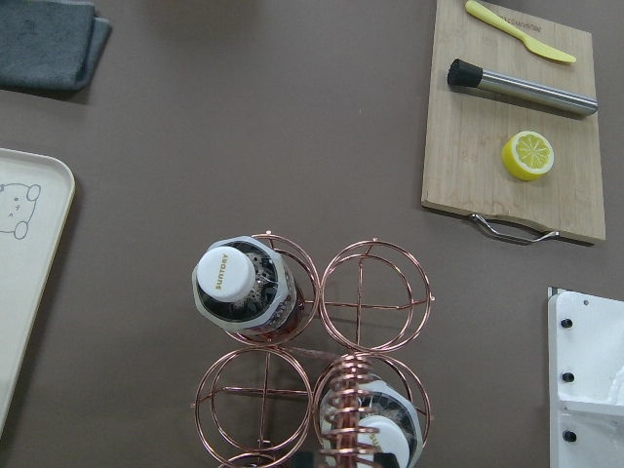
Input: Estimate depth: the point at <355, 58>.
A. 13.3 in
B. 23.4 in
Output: B
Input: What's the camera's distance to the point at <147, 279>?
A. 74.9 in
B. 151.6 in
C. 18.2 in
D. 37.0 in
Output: C
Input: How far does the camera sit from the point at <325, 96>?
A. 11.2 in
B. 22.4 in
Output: B
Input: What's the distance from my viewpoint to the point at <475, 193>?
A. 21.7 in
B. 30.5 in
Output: A
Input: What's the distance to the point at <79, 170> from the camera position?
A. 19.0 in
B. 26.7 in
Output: A
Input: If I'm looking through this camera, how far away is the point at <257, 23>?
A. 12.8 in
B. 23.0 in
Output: B
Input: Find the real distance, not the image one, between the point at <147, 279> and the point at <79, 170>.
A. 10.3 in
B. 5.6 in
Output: B
